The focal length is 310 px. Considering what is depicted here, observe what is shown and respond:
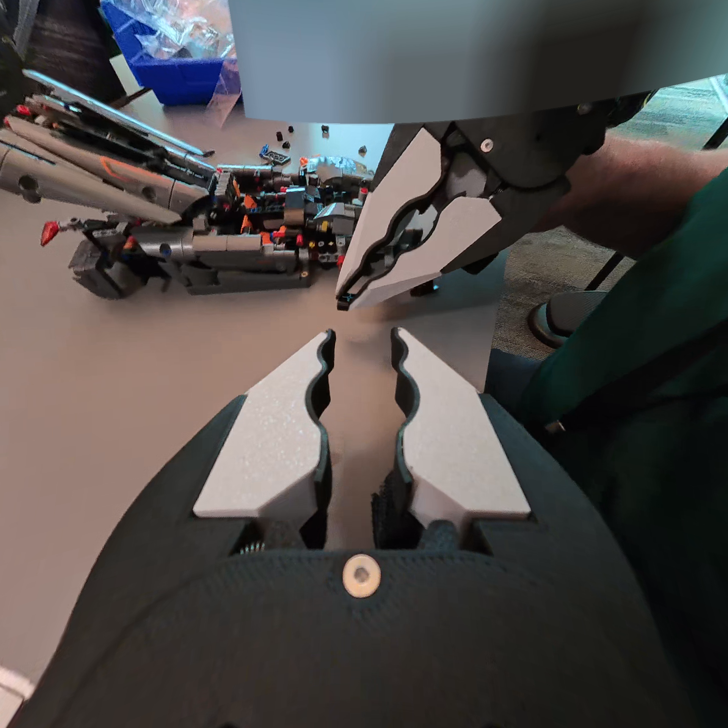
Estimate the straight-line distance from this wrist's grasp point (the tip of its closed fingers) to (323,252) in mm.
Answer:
131

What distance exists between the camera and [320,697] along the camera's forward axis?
38 millimetres

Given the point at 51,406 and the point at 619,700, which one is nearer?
the point at 619,700

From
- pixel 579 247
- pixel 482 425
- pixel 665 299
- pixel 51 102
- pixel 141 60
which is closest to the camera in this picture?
pixel 482 425

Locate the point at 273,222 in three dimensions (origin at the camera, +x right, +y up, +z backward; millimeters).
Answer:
(-79, 124, -266)

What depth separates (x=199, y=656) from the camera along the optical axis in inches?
1.62

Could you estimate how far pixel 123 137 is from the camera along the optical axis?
0.21 meters

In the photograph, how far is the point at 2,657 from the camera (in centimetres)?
14.0

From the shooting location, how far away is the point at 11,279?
0.884 ft

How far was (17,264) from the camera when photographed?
280 mm

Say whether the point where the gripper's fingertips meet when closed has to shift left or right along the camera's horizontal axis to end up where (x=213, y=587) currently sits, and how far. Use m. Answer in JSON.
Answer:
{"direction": "left", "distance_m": 0.024}

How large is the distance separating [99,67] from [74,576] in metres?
0.65

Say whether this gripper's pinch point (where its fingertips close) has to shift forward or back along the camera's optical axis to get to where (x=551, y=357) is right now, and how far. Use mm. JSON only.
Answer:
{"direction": "forward", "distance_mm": 123}

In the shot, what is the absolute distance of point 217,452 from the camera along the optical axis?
7.5 cm

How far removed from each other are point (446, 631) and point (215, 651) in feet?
0.10

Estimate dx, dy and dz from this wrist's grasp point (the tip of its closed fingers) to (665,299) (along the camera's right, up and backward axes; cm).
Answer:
(17.4, 2.2, -2.5)

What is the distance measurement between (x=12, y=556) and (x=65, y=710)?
20.1 centimetres

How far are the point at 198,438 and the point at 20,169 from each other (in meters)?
0.23

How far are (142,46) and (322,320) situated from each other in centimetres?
52.0

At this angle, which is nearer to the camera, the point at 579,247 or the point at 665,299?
the point at 665,299

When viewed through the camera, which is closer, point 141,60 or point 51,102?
point 51,102

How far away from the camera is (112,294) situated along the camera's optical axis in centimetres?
25.0

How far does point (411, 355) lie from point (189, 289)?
22.0 centimetres

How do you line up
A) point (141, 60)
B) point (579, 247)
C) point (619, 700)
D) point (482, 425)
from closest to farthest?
point (619, 700) → point (482, 425) → point (141, 60) → point (579, 247)

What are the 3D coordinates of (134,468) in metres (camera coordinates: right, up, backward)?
(-0.138, -0.063, -0.184)

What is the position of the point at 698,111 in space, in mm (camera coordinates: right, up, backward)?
(2307, 1740, -2103)

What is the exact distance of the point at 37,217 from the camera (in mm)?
317
